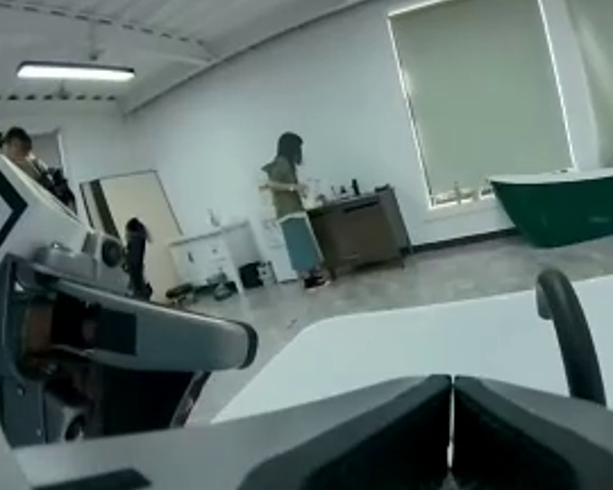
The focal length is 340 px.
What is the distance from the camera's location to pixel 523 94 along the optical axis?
8.547ft

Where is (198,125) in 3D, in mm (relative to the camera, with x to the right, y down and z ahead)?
(-1457, -1486, 4526)

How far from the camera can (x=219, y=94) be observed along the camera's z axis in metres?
4.243

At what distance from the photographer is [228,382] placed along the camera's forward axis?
2425 mm

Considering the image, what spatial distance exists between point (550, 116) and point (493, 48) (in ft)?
2.965

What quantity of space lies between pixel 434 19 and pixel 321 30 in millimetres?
1242

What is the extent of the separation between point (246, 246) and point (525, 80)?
3.692 meters

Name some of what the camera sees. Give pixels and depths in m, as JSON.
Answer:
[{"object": "green tub", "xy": [561, 200], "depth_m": 2.116}, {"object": "spout", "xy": [570, 330], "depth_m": 0.179}]

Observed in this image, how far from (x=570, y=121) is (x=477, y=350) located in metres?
2.960

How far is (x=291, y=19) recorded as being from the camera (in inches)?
129.70

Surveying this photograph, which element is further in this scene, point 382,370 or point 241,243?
point 241,243

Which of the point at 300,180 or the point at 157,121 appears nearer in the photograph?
the point at 300,180

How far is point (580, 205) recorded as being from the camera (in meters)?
2.056

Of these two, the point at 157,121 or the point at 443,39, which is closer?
the point at 443,39

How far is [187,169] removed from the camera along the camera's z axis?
4.802 meters

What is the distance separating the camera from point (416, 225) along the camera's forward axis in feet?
11.466

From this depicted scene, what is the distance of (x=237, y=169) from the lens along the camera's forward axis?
4.385 m

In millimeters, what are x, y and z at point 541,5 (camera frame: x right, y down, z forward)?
(2036, -2333, 2223)
